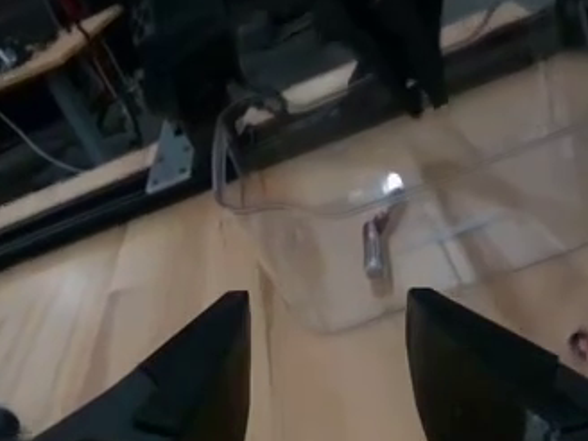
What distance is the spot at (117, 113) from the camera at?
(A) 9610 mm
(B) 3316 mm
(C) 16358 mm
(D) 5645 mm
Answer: B
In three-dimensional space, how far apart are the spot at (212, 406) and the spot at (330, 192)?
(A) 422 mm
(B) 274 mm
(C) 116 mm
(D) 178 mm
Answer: A
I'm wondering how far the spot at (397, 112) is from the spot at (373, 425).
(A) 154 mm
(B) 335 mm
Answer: B
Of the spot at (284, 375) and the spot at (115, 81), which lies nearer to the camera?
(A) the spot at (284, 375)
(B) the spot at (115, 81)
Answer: A
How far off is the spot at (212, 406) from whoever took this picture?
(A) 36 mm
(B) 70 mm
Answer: B
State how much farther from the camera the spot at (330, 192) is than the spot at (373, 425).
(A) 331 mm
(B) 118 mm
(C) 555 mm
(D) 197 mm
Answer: D
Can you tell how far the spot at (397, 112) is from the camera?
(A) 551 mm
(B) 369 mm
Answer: A
